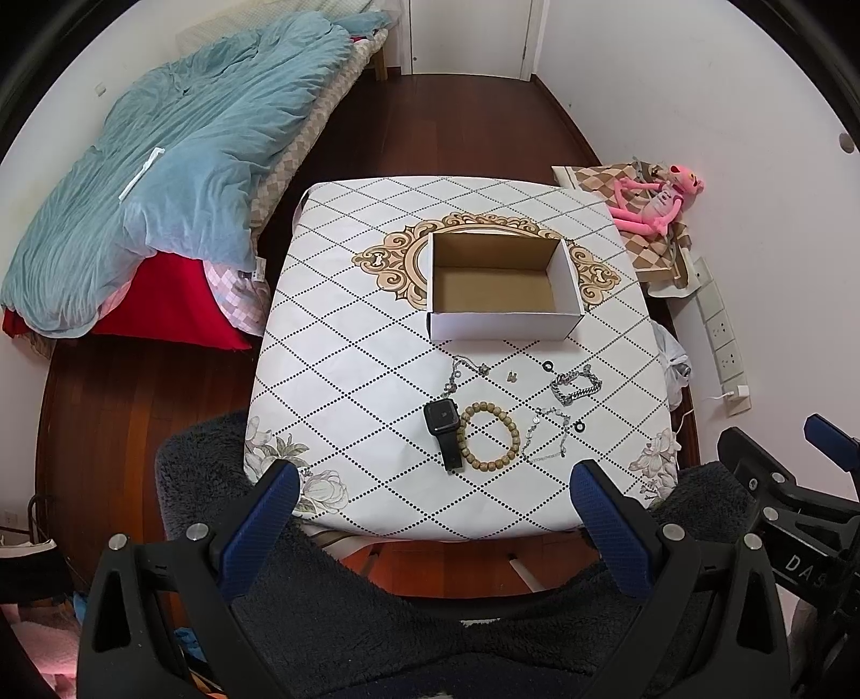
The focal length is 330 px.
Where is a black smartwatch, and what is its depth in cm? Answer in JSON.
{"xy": [440, 413], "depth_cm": 33.5}
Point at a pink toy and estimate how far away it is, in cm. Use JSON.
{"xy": [676, 192], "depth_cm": 65.0}
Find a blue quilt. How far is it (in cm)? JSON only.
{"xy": [255, 115], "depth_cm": 47.2}
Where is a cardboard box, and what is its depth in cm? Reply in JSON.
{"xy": [491, 285], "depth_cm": 44.2}
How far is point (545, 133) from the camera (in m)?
1.365
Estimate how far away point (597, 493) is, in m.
0.089
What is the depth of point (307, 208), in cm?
50.8
